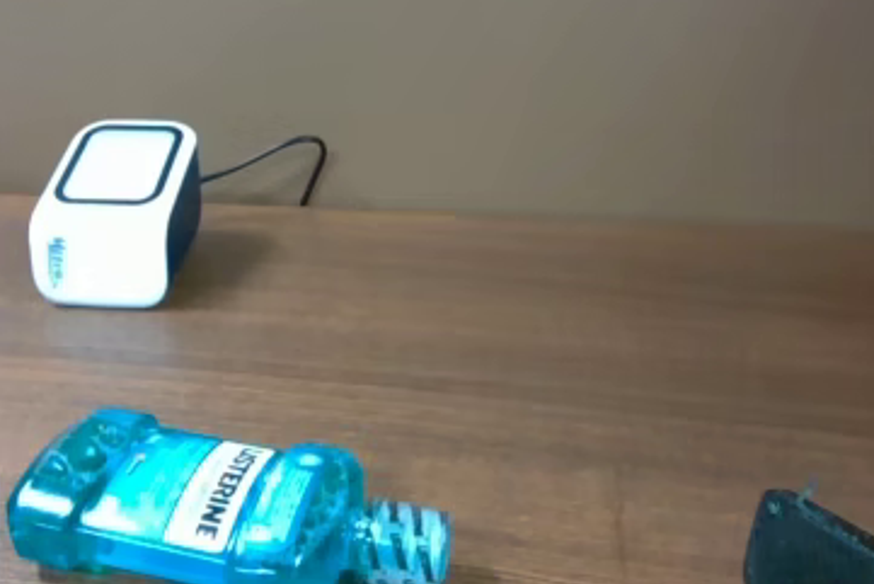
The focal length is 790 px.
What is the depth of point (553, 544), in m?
0.327
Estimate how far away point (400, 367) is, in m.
0.441
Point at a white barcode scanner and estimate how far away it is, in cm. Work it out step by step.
Position in the image: (117, 214)
Edge pixels: (35, 213), (199, 213)
Apparent span = 199 - 35 = 164 px
Physical span: about 10.4 cm
Depth = focal length * physical span / apparent span = 790 * 10.4 / 164 = 50.1 cm
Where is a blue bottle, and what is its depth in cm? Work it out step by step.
Position in the image: (240, 519)
Edge pixels: (19, 480), (448, 556)
Apparent span = sqrt((448 - 19)^2 + (556 - 480)^2) = 436 px
Physical span: about 16.5 cm
Depth = focal length * physical span / apparent span = 790 * 16.5 / 436 = 29.9 cm
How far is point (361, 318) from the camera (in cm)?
48.9
